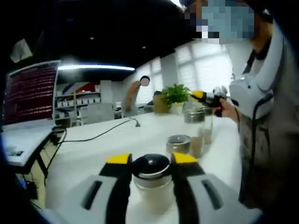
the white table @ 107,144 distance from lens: 36 cm
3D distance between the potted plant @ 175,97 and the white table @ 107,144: 95 cm
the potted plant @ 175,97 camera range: 113 cm
